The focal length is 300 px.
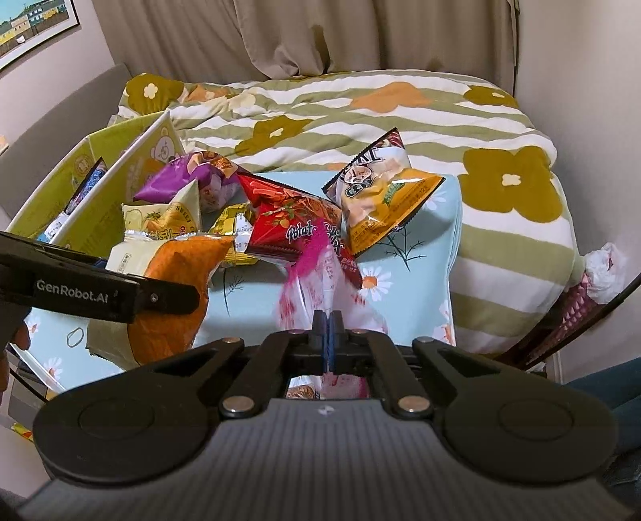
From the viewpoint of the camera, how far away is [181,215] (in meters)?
0.28

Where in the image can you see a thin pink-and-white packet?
[321, 277]

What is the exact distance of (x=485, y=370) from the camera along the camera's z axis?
2.69 inches

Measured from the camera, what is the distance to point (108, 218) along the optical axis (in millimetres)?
308

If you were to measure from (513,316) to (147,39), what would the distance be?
2.02 m

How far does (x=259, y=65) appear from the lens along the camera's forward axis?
115.8 cm

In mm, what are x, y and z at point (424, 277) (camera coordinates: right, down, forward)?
(95, 26, 273)

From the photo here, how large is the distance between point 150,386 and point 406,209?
10.32 inches

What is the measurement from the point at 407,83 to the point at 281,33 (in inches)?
26.18

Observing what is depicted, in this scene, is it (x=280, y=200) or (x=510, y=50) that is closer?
(x=280, y=200)

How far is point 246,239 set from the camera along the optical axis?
0.917 ft

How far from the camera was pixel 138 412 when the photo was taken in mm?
47

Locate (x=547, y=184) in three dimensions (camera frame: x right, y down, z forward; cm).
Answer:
(50.0, -14.4, 52.2)

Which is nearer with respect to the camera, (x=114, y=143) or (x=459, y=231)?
(x=459, y=231)

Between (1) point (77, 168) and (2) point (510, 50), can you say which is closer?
(1) point (77, 168)

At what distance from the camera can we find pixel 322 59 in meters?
1.21

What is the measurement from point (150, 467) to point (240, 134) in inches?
40.89

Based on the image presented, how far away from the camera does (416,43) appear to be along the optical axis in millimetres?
1077
